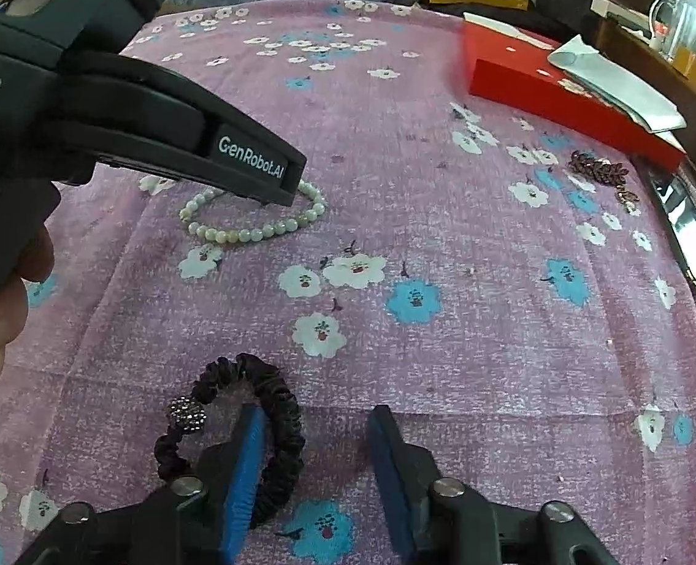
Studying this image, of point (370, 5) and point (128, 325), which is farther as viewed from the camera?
point (370, 5)

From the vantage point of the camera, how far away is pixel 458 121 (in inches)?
9.96

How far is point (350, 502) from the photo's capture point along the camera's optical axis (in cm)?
10.8

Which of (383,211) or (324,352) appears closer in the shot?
(324,352)

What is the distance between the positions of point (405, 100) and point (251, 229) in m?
0.174

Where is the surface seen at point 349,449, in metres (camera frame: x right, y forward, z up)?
(0.001, 0.119, -0.056)

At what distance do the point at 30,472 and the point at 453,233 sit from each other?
222mm

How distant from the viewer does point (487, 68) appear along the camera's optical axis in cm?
26.7

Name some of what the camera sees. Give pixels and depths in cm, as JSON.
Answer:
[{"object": "sparkly bead", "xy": [187, 415], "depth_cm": 11.5}]

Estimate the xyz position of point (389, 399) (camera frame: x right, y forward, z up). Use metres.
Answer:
(0.015, 0.130, -0.042)

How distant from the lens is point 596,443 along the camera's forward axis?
0.122m

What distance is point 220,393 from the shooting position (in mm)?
127

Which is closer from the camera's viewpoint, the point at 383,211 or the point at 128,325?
the point at 128,325

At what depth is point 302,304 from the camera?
0.500 ft

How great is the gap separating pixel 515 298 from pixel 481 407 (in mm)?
57

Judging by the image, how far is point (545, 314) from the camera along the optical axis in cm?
15.8

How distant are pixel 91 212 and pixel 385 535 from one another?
0.729ft

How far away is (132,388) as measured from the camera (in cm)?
12.4
